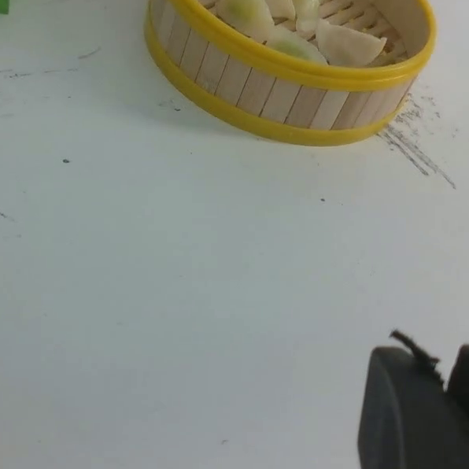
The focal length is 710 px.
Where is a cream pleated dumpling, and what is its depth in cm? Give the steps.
Position in the image: (348, 47)
Edge pixels: (315, 38), (376, 57)
Apparent span = sqrt((376 - 315)**2 + (57 - 38)**2) = 64 px
Actual span ~ 5.1 cm
Depth = focal length * actual span / apparent span = 710 * 5.1 / 64 = 56.6 cm
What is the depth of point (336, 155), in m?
0.529
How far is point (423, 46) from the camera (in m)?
0.535
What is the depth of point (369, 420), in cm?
11.5
